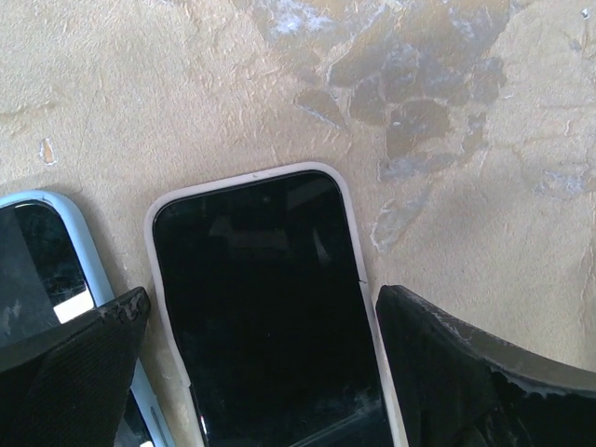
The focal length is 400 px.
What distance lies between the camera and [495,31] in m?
0.165

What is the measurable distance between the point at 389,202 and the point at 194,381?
103 millimetres

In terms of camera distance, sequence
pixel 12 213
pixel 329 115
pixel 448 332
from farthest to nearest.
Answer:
pixel 329 115
pixel 12 213
pixel 448 332

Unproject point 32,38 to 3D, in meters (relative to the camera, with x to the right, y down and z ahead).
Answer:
(-0.095, -0.066, 0.141)

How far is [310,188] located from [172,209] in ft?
0.163

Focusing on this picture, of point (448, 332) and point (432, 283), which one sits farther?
point (432, 283)

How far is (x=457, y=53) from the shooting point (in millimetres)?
163

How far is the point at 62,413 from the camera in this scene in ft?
0.298

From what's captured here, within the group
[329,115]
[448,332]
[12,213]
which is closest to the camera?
[448,332]

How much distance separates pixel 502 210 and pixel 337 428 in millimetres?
112

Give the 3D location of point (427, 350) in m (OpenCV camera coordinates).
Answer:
(0.037, 0.036, 0.113)

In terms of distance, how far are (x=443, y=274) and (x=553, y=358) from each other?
6.6 cm

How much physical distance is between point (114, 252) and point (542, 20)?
0.646ft

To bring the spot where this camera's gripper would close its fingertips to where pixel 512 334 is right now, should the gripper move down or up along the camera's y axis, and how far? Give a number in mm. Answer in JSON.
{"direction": "down", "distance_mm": 22}

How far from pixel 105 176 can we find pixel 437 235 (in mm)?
132

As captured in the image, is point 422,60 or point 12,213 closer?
point 12,213

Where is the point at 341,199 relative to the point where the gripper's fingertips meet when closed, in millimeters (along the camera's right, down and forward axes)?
(26, -35, 2)

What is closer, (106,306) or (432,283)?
(106,306)

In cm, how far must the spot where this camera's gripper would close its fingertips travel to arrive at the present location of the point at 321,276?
2.0

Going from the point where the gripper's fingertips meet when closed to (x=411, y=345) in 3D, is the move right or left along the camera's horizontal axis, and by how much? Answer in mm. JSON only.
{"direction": "right", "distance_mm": 46}

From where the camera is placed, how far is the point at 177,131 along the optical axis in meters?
0.150

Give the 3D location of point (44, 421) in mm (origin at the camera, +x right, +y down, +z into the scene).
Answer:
(-55, 43, 84)

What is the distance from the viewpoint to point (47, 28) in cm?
14.2

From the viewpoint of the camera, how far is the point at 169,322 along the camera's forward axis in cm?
14.8

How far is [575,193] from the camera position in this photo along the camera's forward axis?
6.86 inches

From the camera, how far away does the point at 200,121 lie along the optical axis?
0.151 meters

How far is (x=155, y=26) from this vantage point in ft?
0.481
